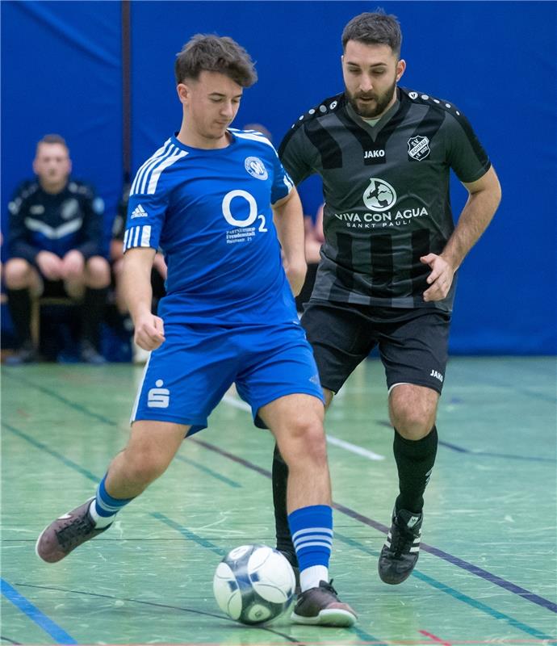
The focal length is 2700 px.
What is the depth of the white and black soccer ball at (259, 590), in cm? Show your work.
Edge pixels: (212, 584), (296, 584)
True size ≈ 26.7 cm
Size in pixels = 296 − 212 = 84 px
Distance from the camera = focal length × true size / size in pixels = 2700 × 26.7 / 84 = 858.2 cm
